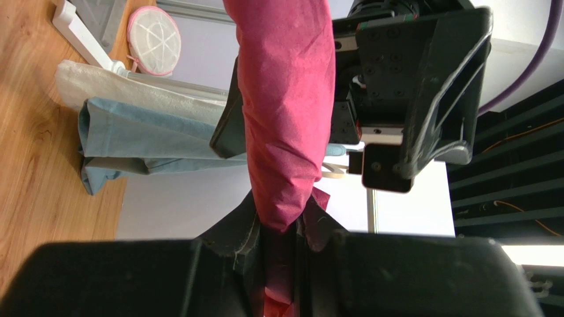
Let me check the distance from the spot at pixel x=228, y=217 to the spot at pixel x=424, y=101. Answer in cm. Approx. 8.7 cm.
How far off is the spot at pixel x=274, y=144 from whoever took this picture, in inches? Approx. 3.2 in.
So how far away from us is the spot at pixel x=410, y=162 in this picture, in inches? Approx. 4.1 in.
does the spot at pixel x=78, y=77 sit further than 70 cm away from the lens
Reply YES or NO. NO.
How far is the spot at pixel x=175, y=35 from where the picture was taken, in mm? Approx. 680 mm.
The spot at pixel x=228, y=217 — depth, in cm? Approx. 9.7 cm.
